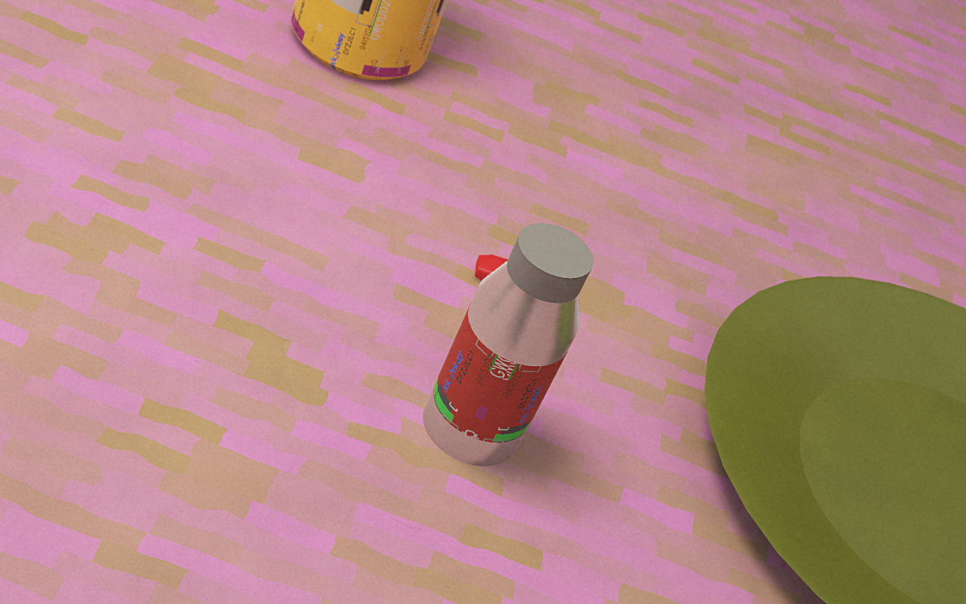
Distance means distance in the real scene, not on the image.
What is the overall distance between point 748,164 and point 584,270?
0.320 m

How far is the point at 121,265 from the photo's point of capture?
0.613 meters

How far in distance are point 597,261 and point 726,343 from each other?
8.3 cm

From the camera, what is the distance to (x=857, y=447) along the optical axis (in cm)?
67.8

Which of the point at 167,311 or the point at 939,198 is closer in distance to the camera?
the point at 167,311

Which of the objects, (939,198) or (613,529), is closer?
(613,529)

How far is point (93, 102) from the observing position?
0.685 m

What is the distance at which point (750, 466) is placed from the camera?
626mm

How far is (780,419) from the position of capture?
0.669 m

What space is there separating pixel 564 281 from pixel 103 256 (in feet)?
0.666

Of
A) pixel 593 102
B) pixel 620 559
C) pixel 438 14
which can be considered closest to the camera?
pixel 620 559

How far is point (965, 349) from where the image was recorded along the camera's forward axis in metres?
0.748

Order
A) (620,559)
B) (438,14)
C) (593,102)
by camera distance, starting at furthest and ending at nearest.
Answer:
(593,102), (438,14), (620,559)

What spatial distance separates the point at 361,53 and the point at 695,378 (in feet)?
0.787

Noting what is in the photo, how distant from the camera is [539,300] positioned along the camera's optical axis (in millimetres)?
546

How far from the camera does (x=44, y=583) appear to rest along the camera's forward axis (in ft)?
1.617

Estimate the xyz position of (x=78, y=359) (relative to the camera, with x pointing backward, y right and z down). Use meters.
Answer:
(-0.569, -0.156, 0.022)

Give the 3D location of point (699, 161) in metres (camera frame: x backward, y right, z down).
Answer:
(-0.821, 0.121, -0.079)

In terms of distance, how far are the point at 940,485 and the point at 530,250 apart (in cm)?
25.7

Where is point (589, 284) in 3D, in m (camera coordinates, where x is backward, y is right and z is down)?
(-0.708, 0.051, -0.009)

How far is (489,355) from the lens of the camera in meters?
0.560
